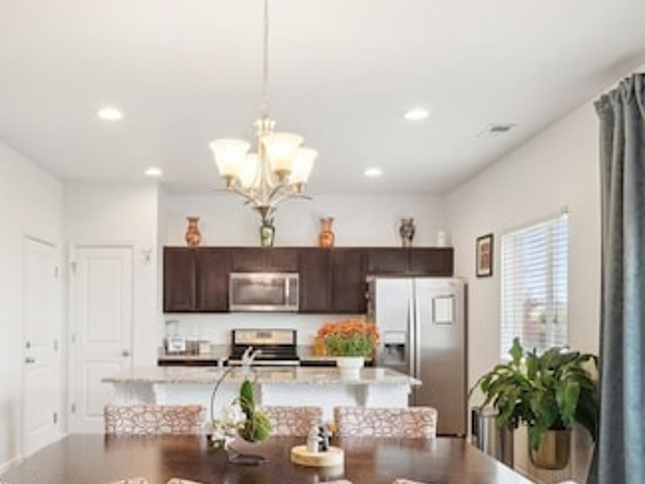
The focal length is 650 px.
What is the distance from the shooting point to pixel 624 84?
12.0 feet

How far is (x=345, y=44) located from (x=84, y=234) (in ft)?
13.1

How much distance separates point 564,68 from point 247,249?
3888 mm

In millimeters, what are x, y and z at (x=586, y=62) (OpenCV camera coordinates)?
(1362, -919, 3662)

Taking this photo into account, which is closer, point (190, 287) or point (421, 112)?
point (421, 112)

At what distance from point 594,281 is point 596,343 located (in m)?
0.37

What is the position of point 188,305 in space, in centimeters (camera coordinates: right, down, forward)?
(-142, 68, 668)

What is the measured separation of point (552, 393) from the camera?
384 cm

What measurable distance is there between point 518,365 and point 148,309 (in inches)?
143

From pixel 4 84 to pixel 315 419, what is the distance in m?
2.67

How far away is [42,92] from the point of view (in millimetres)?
3906

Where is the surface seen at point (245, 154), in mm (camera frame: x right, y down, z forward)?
(-344, -377, 2875)

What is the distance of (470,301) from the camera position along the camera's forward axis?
255 inches

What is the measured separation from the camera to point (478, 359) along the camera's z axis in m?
6.17

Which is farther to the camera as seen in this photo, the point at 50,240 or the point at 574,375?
the point at 50,240

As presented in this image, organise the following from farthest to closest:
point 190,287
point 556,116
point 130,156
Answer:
point 190,287
point 130,156
point 556,116

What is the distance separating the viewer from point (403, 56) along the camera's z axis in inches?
138

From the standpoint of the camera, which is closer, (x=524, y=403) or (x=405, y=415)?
(x=405, y=415)

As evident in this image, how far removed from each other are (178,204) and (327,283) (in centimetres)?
189

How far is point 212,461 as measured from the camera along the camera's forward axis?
7.58 ft

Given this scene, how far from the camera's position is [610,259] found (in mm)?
3589

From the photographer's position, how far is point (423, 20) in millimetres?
3104

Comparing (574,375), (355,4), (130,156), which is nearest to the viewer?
(355,4)
